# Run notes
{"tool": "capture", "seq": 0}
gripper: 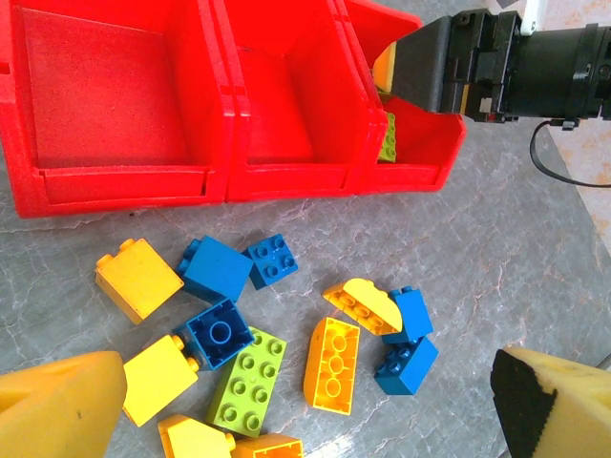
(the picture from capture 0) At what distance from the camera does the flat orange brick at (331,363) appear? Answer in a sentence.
That's 11.1in.

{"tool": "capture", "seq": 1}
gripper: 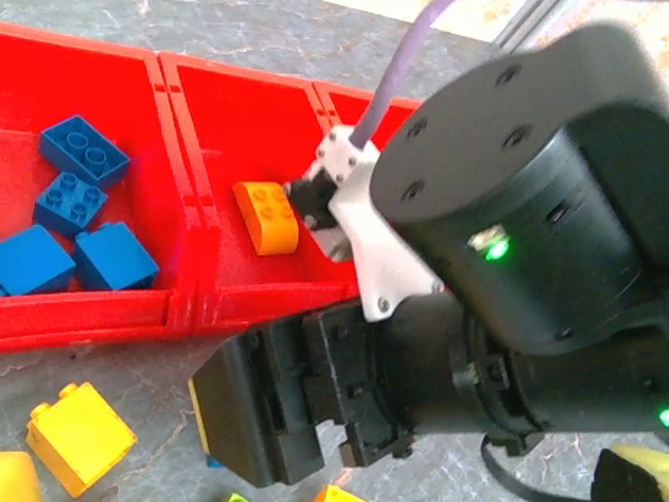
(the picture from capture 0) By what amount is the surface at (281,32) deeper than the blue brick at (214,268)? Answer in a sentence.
That's about 4.3in.

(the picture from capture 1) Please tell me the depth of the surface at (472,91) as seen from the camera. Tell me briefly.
Depth: 6.0in.

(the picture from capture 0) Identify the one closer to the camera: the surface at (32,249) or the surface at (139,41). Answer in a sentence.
I'd say the surface at (32,249).

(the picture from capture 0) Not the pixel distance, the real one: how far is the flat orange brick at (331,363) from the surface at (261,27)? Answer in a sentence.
I'd say 11.8in.

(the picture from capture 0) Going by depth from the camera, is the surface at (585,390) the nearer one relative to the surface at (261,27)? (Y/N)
Y

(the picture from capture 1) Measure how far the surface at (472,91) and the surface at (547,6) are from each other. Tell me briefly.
33.3in

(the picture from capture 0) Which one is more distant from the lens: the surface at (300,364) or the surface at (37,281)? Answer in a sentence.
It's the surface at (300,364).

